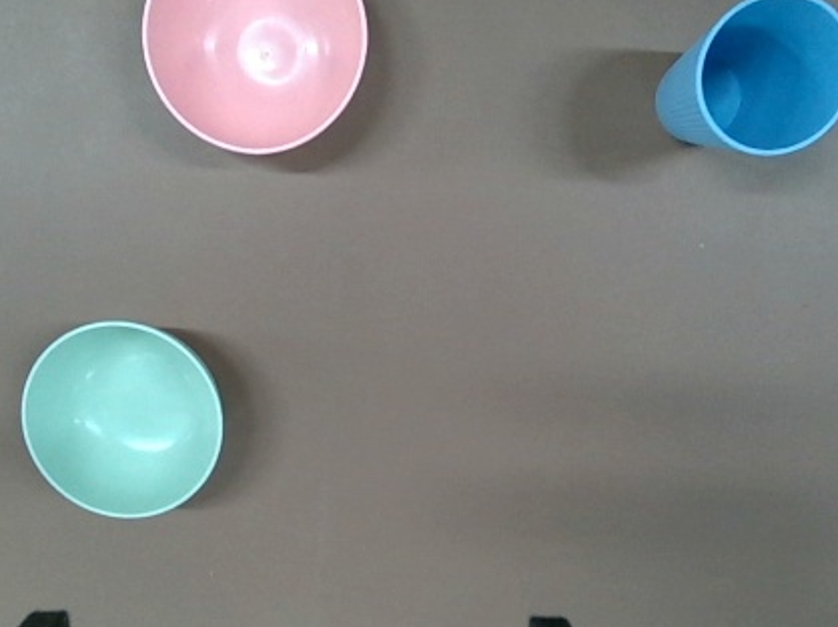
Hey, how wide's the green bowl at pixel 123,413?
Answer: 13 centimeters
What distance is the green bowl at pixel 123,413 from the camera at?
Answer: 56 centimeters
